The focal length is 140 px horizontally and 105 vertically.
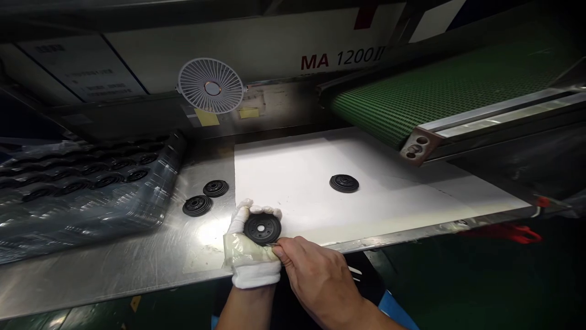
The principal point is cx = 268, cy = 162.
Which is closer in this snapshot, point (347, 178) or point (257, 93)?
point (347, 178)

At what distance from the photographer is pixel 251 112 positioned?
1.781 feet

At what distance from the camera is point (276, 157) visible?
46.5cm

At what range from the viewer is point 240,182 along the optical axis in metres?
0.387

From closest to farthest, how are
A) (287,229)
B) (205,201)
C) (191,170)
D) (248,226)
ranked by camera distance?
1. (248,226)
2. (287,229)
3. (205,201)
4. (191,170)

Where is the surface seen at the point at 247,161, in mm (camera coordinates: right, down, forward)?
(-67, -5, 461)

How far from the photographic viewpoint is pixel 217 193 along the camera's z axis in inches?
14.21

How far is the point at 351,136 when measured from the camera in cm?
52.5

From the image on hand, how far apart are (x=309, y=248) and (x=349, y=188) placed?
20.2 centimetres

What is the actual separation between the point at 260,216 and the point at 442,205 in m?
0.367

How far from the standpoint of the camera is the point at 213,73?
12.87 inches

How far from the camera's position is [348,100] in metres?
0.325

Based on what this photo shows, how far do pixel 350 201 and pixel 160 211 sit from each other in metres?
0.423

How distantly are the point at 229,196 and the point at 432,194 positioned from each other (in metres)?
0.455

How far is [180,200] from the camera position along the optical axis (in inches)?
15.28

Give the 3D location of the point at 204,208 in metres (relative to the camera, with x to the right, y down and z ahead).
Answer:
(-0.142, 0.135, 0.320)

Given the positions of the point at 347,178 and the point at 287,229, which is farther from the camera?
the point at 347,178

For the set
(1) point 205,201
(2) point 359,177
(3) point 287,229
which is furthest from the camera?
(2) point 359,177

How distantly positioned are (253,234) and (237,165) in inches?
10.59

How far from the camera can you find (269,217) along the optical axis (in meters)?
0.254

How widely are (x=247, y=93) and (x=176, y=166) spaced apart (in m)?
0.397

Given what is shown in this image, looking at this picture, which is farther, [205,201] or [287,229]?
[205,201]

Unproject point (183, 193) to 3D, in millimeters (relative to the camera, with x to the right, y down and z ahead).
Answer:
(-256, 121, 433)
